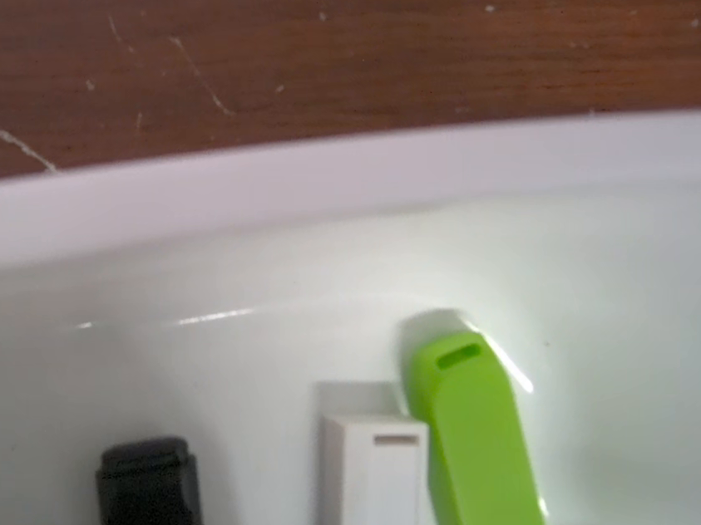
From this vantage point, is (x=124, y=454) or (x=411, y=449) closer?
(x=124, y=454)

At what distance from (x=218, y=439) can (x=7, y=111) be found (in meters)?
0.066

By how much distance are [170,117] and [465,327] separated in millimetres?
69

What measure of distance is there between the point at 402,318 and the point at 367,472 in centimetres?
2.7

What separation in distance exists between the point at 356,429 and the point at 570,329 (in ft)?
0.144

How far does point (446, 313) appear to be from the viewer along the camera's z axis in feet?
0.391

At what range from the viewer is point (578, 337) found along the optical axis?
122 mm

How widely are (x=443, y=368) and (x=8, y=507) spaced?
0.263 ft

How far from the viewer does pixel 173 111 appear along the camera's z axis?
0.322ft

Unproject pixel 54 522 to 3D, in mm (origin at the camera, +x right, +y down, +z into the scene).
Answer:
(-48, 41, 85)

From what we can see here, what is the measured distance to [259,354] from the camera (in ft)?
0.333

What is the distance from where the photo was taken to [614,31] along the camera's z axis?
0.147 metres

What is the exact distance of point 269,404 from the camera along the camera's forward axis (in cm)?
10.3

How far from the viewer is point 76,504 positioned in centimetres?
8.7

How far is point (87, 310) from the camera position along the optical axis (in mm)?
87

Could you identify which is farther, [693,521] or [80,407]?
[693,521]

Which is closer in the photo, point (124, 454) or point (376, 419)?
point (124, 454)

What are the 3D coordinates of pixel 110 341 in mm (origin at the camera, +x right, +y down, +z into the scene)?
(-40, 13, 88)

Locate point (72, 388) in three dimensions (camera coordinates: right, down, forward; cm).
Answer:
(-4.6, 2.0, 8.5)

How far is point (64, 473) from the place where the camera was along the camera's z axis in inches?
3.35
